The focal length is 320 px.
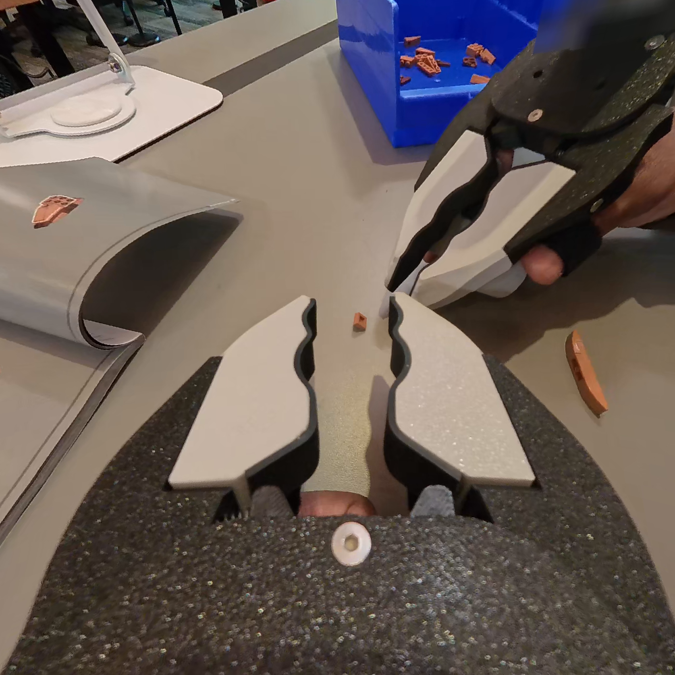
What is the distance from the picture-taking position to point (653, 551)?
0.136 metres

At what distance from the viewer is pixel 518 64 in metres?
0.148

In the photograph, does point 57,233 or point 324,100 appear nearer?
point 57,233

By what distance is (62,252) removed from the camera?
16.1 cm

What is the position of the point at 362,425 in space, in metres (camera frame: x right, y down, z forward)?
(0.014, 0.045, 0.168)

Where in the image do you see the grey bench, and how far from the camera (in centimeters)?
(302,187), 27.3 centimeters

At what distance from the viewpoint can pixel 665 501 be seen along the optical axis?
0.144 metres

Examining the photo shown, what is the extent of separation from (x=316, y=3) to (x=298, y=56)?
0.787 feet

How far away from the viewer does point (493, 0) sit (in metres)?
0.375

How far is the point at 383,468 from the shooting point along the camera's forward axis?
0.157 m

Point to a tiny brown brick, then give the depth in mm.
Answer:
(359, 321), 195 mm

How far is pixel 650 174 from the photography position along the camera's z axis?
5.27 inches

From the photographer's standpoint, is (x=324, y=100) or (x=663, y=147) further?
(x=324, y=100)

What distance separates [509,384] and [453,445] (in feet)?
0.086

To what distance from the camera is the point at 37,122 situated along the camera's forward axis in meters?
0.316

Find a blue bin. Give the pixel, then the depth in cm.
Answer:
(386, 61), 25.0 cm

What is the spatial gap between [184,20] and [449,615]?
4298mm

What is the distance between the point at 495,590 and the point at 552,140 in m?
0.166

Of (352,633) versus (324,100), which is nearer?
(352,633)

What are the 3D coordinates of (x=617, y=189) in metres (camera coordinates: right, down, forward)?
(0.113, -0.059, 0.120)
